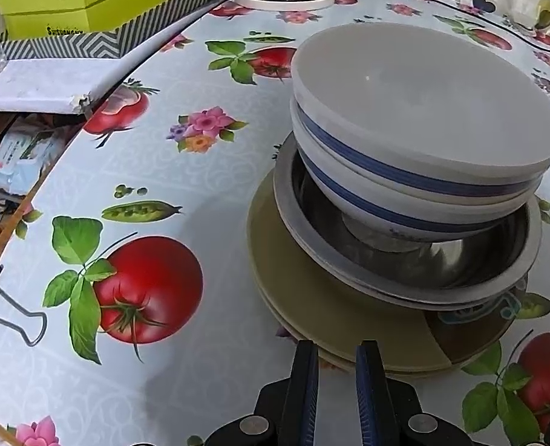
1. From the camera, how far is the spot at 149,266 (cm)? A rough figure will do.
Roughly 21 cm
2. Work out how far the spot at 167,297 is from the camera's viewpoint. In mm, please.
Roughly 193 mm
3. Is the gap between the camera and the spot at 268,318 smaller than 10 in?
Yep
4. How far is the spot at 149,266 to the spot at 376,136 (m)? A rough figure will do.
Roughly 0.15 m
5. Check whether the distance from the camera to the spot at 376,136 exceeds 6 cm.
Yep
